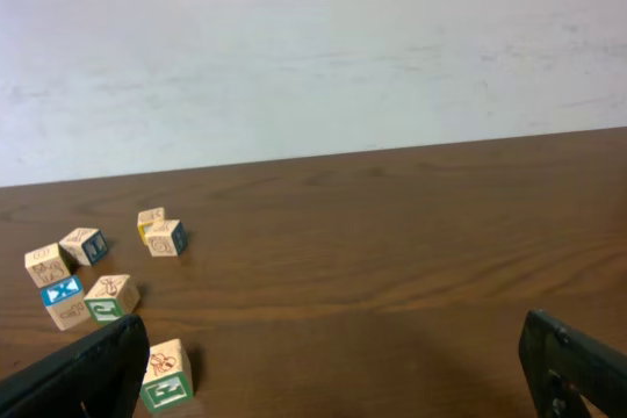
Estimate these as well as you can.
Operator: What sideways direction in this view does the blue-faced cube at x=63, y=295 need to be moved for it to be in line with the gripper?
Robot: right
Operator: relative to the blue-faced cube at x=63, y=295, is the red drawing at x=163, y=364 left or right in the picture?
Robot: right
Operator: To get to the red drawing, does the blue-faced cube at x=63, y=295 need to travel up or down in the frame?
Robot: down
